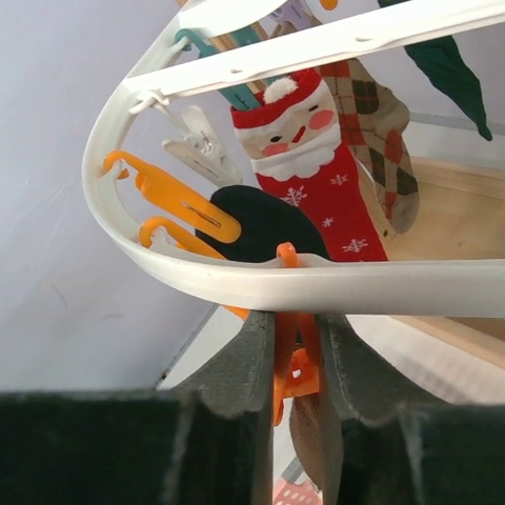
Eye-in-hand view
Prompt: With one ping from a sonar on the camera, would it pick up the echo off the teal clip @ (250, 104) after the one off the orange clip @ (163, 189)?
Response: Yes.

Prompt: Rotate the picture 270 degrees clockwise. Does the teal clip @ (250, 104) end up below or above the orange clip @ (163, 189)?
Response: Above.

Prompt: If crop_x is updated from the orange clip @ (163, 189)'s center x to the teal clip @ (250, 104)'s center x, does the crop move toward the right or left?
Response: Right.

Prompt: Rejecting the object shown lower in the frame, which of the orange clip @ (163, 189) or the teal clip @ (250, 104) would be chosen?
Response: The teal clip.

